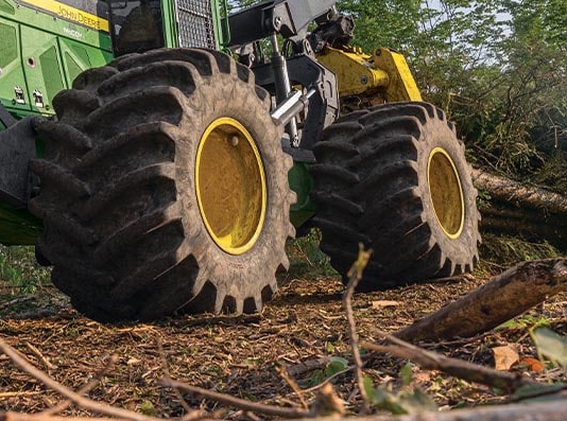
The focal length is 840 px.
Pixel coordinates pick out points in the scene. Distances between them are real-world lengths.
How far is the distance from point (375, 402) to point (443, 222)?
6512 millimetres

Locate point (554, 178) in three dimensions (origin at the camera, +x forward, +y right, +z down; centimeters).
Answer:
(928, 291, -36)

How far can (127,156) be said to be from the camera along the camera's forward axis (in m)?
4.23

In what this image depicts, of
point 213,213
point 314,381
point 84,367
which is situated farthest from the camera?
point 213,213

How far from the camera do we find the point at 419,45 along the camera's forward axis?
21775 mm

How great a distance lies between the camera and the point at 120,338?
4.15m

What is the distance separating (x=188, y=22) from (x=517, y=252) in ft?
15.0

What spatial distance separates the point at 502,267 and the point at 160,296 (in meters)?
5.44

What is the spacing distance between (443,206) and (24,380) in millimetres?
5281

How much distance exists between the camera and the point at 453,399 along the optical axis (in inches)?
91.6

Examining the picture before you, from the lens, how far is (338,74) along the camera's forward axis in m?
9.13

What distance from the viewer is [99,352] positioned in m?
3.89

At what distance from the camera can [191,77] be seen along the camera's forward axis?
461 cm

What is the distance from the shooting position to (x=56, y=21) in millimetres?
5622

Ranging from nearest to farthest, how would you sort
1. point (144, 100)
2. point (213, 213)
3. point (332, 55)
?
point (144, 100), point (213, 213), point (332, 55)

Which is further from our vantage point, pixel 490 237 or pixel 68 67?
pixel 490 237

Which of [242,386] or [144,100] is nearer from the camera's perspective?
[242,386]

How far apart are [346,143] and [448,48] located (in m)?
15.7

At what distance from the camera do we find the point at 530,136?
9.77 m

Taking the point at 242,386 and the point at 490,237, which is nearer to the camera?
the point at 242,386

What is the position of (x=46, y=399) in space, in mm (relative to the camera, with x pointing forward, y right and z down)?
(3007, -857, 681)

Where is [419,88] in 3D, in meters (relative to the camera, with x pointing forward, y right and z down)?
(10.53, 1.69, -1.53)

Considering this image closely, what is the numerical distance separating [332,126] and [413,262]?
4.42 feet
